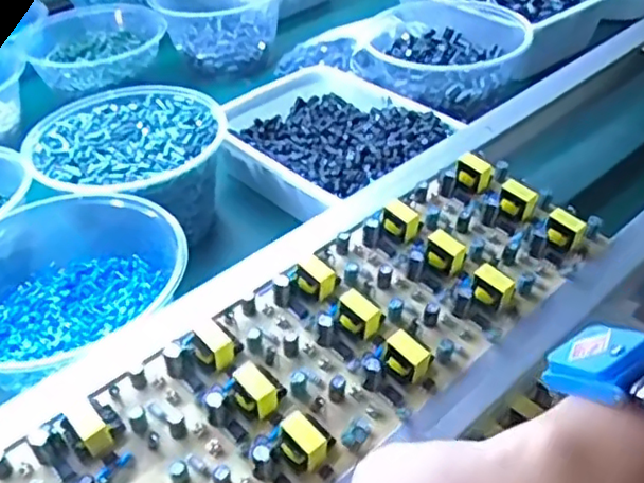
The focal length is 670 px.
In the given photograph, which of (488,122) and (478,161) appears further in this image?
(488,122)

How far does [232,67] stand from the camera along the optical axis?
0.717 m

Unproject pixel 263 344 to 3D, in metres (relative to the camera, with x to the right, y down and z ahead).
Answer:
(-0.030, 0.053, 0.345)

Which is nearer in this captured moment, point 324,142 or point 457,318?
point 457,318

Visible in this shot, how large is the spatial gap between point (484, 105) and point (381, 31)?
0.185 meters

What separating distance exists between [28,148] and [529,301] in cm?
36.2

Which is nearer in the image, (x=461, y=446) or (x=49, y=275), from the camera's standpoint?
(x=461, y=446)

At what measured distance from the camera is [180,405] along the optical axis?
319mm

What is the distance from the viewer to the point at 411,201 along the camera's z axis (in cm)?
41.5

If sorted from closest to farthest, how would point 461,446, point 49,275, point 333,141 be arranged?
point 461,446 < point 49,275 < point 333,141

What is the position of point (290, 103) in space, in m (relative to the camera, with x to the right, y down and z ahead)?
(-0.029, -0.129, 0.620)

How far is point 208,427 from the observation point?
31.2 centimetres

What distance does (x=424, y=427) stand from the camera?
0.314m

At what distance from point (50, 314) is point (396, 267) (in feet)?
0.724

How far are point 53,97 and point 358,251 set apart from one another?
0.398 metres

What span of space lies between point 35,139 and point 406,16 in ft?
1.405

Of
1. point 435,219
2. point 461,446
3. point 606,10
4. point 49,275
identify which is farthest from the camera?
point 606,10

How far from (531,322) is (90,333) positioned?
0.259m

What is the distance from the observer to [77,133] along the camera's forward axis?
49.9cm

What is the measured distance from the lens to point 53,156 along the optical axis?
473 millimetres

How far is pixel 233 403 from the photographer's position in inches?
12.43

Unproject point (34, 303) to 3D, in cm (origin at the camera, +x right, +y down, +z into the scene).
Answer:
(-18.4, 4.0, 42.6)

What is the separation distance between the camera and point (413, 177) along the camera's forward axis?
0.434 meters
